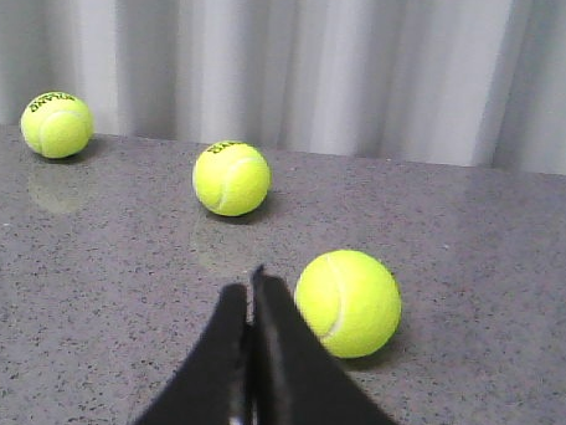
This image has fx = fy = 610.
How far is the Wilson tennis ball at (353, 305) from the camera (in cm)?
36.7
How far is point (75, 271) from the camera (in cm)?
46.4
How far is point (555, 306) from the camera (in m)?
0.461
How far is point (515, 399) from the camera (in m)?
0.376
